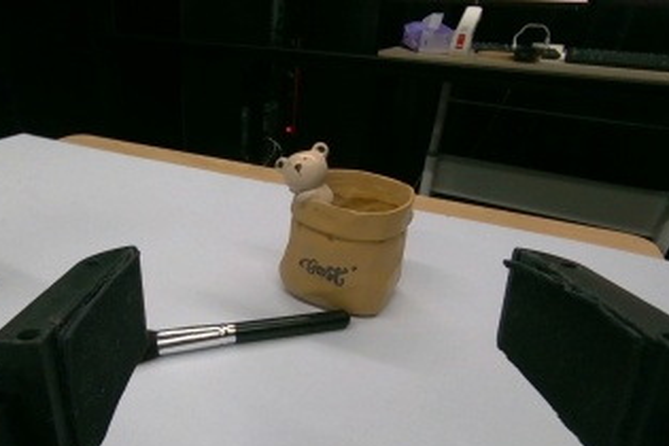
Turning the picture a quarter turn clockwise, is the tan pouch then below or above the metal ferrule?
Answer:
Below.
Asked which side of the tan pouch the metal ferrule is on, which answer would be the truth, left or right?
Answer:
Left.
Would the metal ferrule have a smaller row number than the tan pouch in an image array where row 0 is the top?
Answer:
No.
